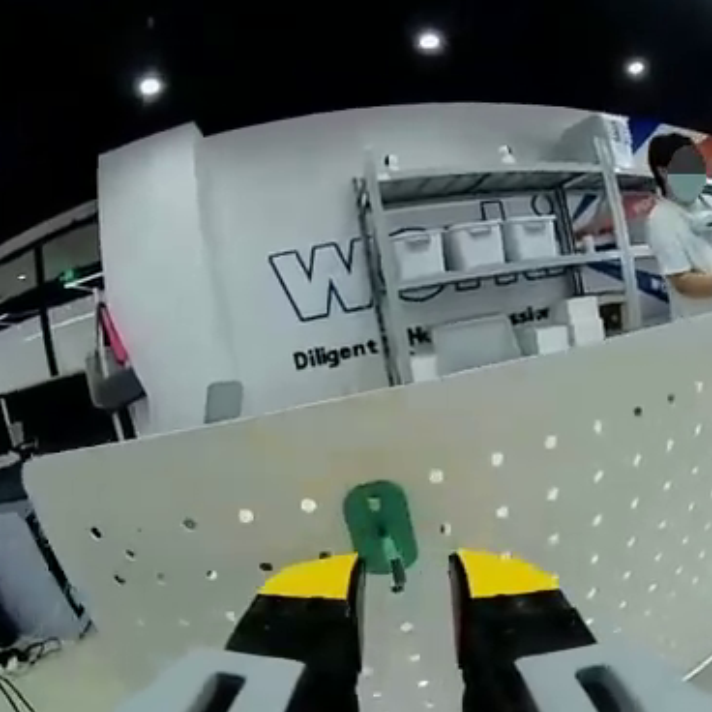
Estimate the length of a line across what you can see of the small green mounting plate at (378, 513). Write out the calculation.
Real size ≈ 2.4 cm
Edges: (350, 534), (409, 521)
Size in the image = √((409 - 350)² + (534 - 521)²) = 60 px
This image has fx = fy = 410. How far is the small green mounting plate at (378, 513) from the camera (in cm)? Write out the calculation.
Depth = focal length × real size / size in the image = 410 × 2.4 / 60 = 16.4 cm
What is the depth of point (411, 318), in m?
2.579
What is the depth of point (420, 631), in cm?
16.8
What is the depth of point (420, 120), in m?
2.504
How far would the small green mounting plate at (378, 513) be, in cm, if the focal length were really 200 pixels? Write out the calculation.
Depth = focal length × real size / size in the image = 200 × 2.4 / 60 = 8.0 cm
